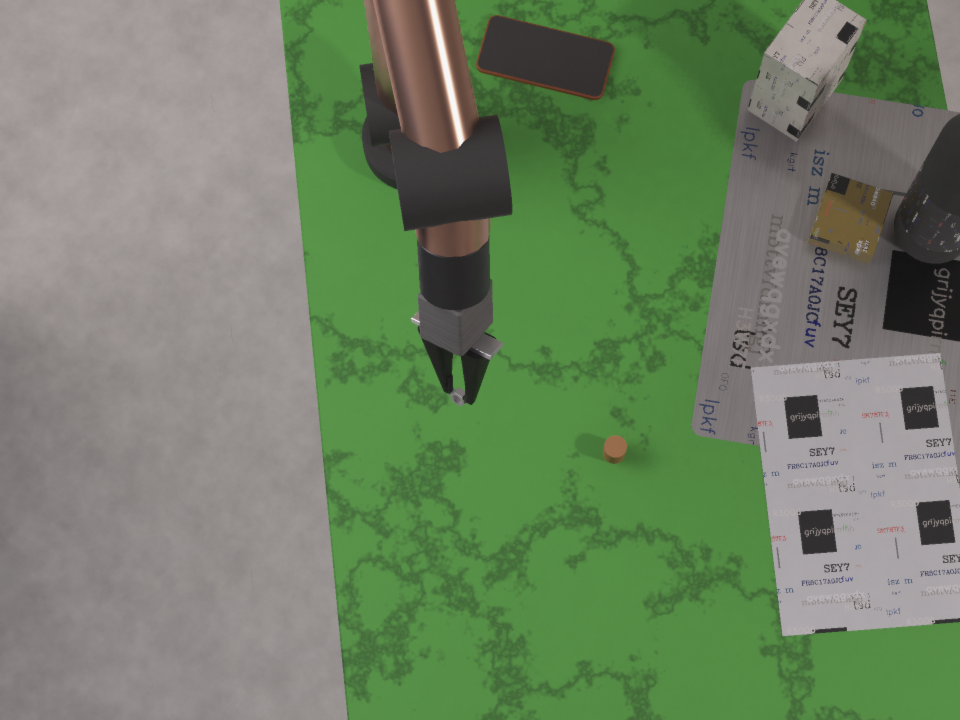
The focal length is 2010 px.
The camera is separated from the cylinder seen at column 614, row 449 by 2.16 m.
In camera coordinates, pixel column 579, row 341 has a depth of 2.23 m.
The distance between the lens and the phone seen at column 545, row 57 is 2.31 m.
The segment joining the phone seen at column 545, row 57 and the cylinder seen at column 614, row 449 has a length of 0.47 m.
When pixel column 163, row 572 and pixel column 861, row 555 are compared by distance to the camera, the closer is pixel column 861, row 555.
